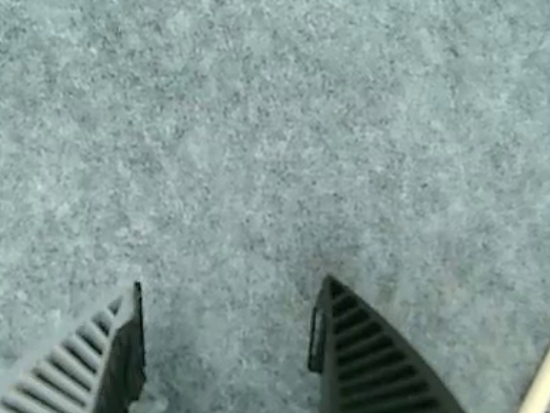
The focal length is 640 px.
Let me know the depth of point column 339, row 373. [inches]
I'd say 4.1 inches.
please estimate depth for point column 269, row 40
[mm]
About 174 millimeters from the camera.
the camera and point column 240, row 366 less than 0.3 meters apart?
yes
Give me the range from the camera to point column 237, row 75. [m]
Close to 0.169 meters.
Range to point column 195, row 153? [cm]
Approximately 16.1 centimeters.
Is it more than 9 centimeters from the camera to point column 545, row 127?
yes
